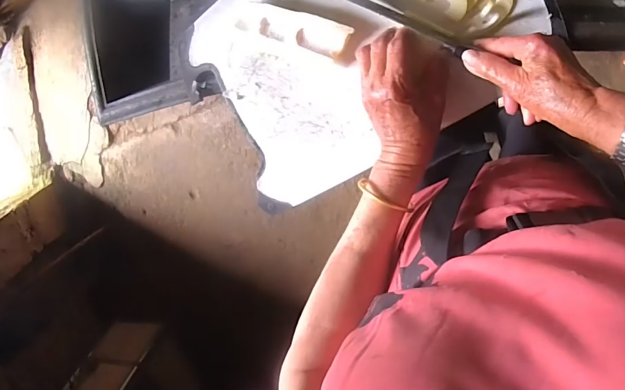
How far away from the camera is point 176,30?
538mm

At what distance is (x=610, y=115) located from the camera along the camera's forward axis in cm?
25.2

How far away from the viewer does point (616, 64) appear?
95.2cm

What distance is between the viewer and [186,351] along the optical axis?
5.305 ft

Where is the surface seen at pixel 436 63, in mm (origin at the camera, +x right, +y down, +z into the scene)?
(114, -130, 387)

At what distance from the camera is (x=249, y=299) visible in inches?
61.51

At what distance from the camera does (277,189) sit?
0.518 m

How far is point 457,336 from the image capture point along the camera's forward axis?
0.184 m

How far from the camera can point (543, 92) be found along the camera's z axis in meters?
0.292

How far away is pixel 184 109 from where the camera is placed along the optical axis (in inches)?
55.24
